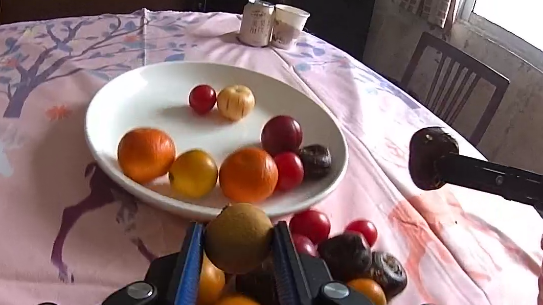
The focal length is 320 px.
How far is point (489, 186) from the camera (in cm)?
14.2
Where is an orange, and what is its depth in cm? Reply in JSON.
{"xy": [247, 176], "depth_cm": 23.4}
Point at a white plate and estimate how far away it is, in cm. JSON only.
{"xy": [151, 95], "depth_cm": 34.7}
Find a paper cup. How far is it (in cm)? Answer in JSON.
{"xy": [290, 19], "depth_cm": 59.1}
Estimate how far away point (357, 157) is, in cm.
34.7
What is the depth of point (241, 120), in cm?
35.7
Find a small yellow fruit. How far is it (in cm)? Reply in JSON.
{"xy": [194, 174], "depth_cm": 23.0}
